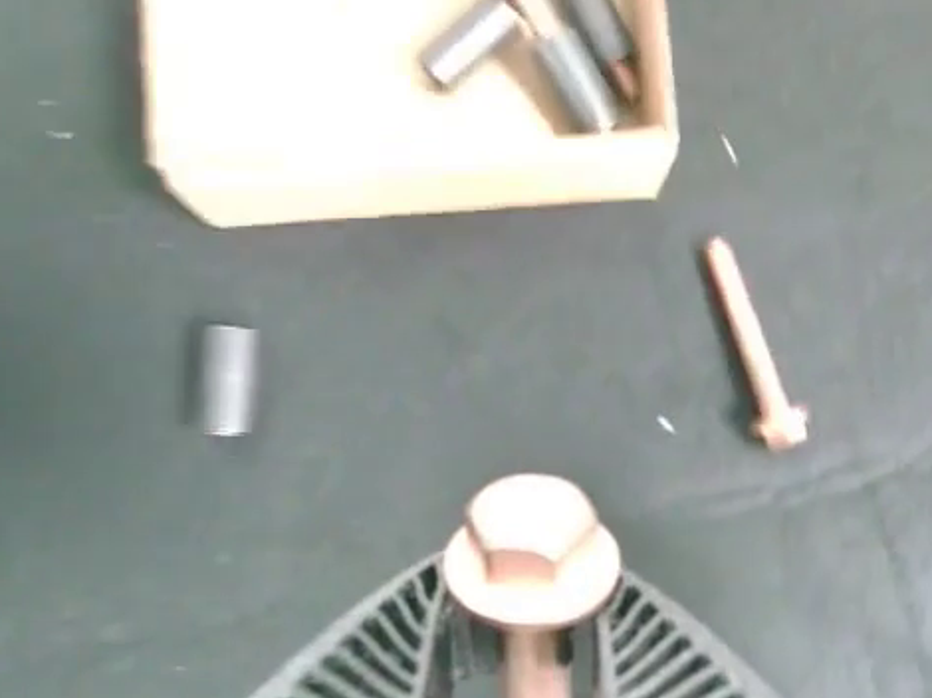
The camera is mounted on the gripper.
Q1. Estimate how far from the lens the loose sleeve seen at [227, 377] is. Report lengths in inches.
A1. approx. 11 inches

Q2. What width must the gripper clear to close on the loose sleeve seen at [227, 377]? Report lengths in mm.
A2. approx. 18 millimeters

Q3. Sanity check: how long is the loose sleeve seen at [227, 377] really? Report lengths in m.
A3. approx. 0.03 meters

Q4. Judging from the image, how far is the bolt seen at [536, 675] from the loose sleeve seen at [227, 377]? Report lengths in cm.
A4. approx. 20 centimeters

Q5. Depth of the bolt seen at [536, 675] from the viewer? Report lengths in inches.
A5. approx. 5 inches

